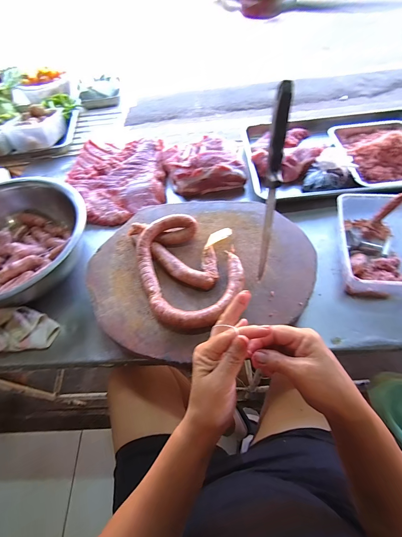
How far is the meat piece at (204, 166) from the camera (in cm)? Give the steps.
Edges: (167, 173), (242, 158)
Actual size ~ 23.9 cm
Apparent size = sqrt((242 - 167)**2 + (173 - 158)**2) = 76 px
Focal length ~ 260 px
Depth = focal length * actual size / apparent size = 260 * 23.9 / 76 = 81.8 cm
